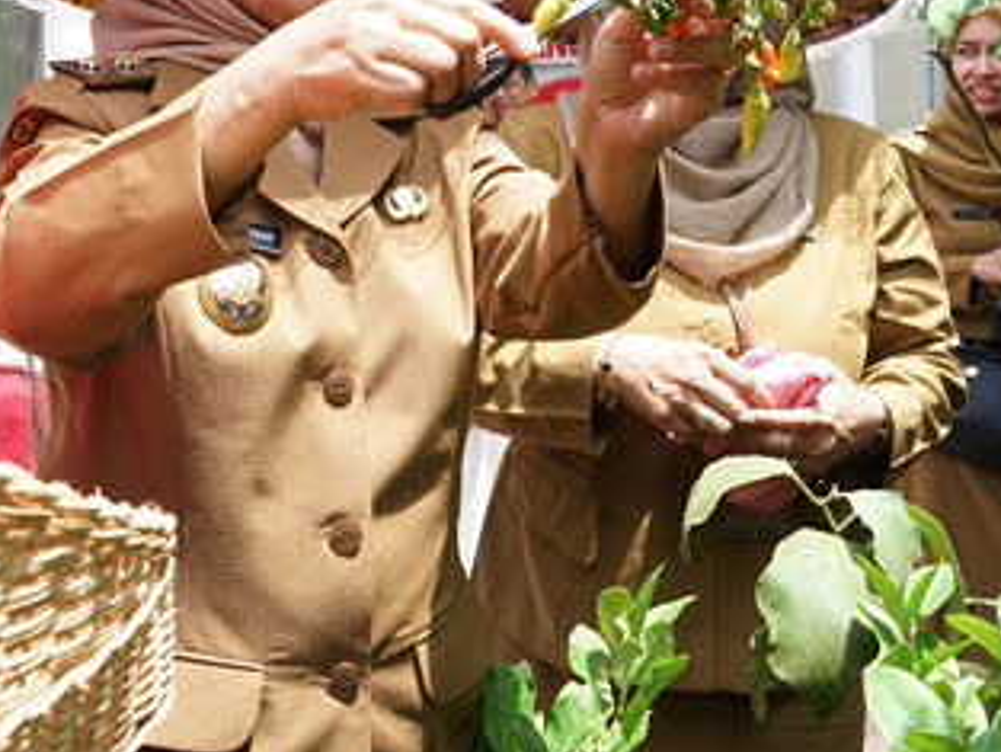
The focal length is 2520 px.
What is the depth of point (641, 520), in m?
2.296
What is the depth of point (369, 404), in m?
1.807
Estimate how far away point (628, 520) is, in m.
2.299
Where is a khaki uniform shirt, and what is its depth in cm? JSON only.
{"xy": [644, 478], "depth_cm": 230.7}
